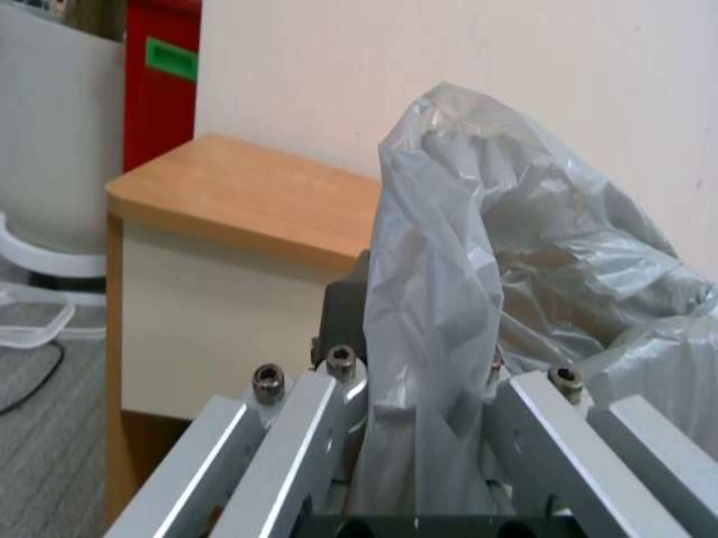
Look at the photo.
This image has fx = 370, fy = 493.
- Camera-to-pixel (x=238, y=32) range? Use cm. Format: JSON
- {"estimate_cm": 57.4}
- distance from camera to pixel (x=656, y=140)? Use cm. Format: JSON
- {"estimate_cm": 71.6}
- In this picture, how far from the camera is pixel (x=218, y=316)? Use cm. Format: JSON
- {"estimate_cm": 32.7}
